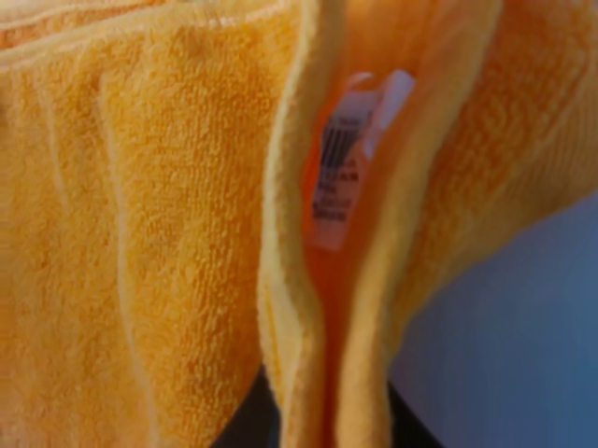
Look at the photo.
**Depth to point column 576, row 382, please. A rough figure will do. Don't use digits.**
ten centimetres

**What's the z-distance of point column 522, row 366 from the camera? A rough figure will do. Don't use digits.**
eleven centimetres

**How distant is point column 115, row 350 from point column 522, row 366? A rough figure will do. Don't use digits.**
ten centimetres

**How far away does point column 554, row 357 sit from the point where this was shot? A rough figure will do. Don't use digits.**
eleven centimetres

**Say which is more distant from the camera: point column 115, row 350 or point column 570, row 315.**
point column 115, row 350

